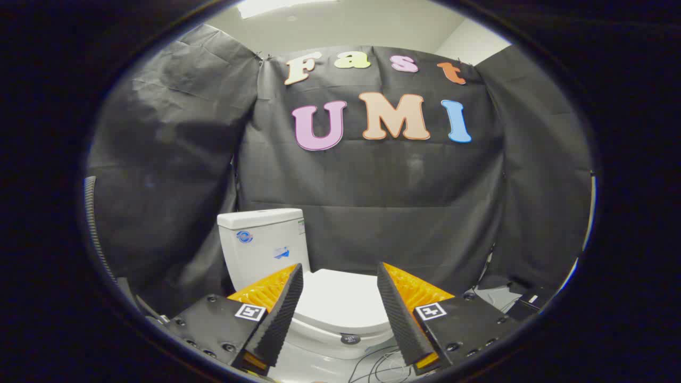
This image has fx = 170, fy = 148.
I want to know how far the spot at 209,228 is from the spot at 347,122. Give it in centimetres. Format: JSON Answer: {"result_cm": 89.8}
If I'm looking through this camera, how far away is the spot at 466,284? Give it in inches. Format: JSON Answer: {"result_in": 30.0}
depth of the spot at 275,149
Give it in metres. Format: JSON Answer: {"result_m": 0.881}
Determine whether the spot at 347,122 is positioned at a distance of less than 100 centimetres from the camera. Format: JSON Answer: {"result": true}
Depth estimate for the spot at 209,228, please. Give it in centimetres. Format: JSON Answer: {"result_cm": 62.9}
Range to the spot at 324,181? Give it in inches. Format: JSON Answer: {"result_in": 34.1}
